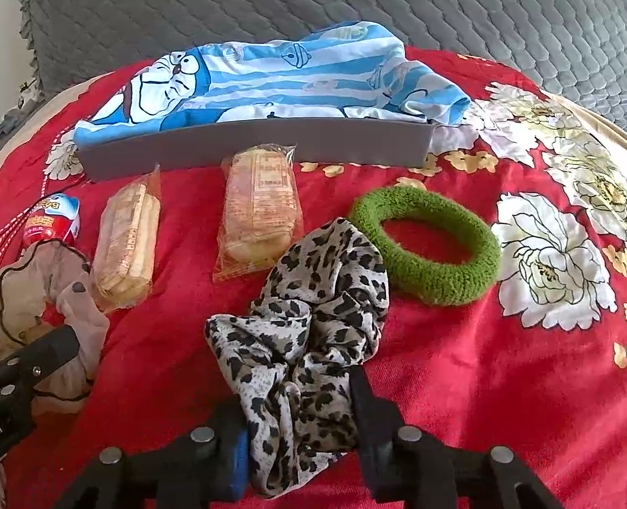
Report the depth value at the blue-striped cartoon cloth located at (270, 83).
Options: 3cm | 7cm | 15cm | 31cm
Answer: 31cm
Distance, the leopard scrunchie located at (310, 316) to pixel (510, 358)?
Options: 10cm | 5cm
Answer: 10cm
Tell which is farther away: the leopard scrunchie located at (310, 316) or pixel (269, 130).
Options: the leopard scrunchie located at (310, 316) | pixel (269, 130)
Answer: pixel (269, 130)
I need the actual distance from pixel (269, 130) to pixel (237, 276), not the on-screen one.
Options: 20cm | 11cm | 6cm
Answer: 11cm
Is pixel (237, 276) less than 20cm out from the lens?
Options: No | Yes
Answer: Yes
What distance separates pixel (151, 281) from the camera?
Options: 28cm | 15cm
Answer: 15cm
